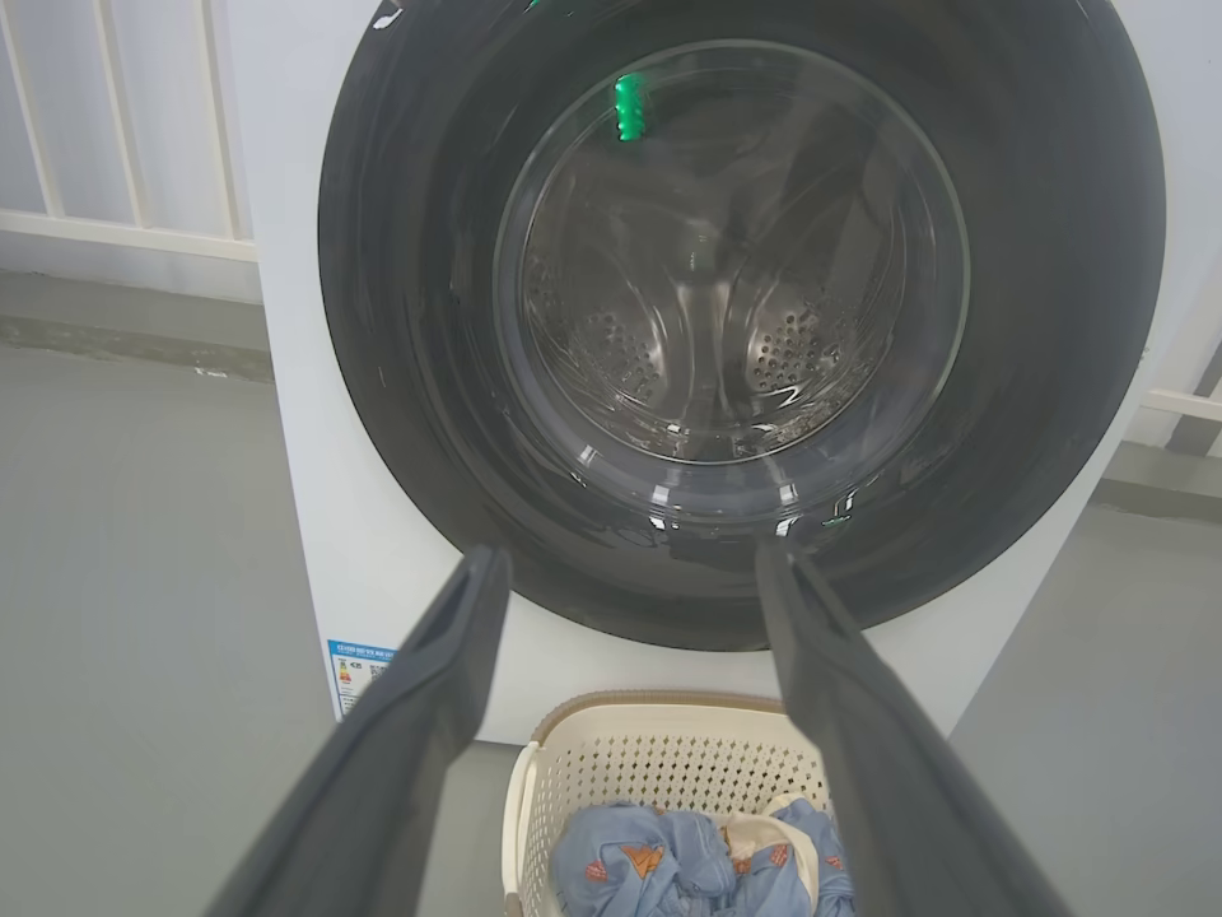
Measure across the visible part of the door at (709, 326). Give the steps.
True span ≈ 45.8 cm
Edges: (330, 326), (1148, 326)
Span in pixels = 1148 − 330 = 818 px
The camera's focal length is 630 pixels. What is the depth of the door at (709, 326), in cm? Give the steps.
Distance = focal length × true span / span in pixels = 630 × 45.8 / 818 = 35.3 cm
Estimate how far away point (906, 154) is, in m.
0.35
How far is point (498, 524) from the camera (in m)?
0.43
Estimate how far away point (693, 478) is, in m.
0.48
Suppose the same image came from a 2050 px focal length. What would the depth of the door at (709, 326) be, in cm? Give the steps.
Distance = focal length × true span / span in pixels = 2050 × 45.8 / 818 = 114.8 cm
